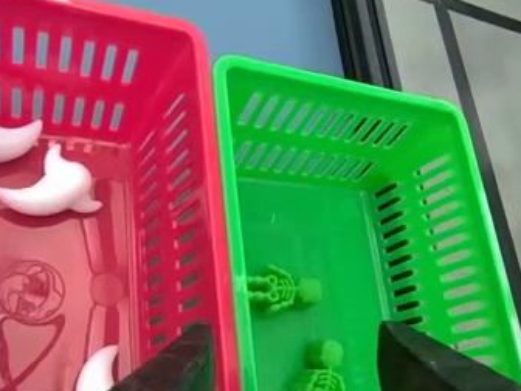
the green basket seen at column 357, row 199 left-right relation to gripper: right
fingers to the green basket forward along the tool axis (metres): 0.139
the green basket vert. offset from the gripper's centerline, wrist cam (metres): up: 0.003
